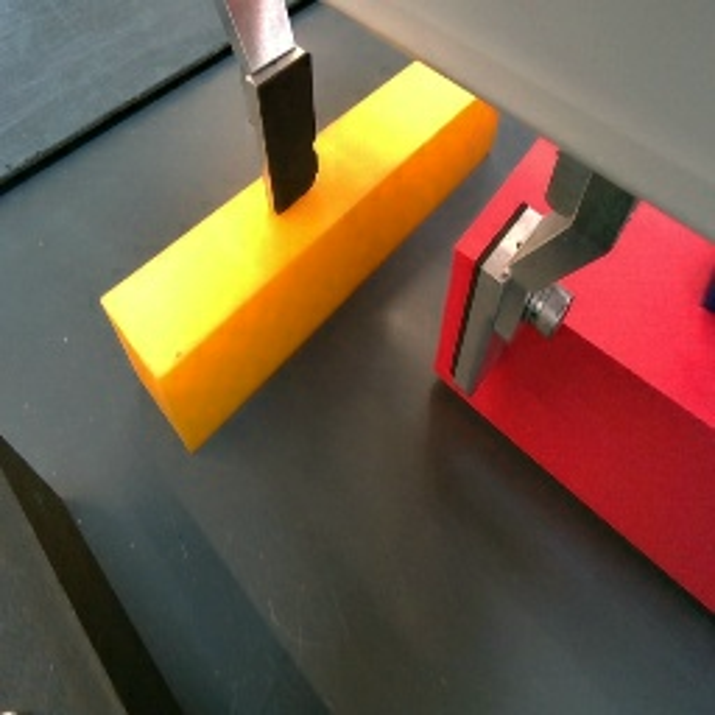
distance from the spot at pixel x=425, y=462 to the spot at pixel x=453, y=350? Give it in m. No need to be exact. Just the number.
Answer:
0.03
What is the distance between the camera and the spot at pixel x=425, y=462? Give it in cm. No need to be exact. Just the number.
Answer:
16
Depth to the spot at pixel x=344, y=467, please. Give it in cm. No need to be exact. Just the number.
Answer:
16
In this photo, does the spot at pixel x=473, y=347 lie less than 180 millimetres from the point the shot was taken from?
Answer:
yes
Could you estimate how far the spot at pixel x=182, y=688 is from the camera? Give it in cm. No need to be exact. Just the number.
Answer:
13
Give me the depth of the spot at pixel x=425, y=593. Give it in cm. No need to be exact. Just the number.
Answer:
14
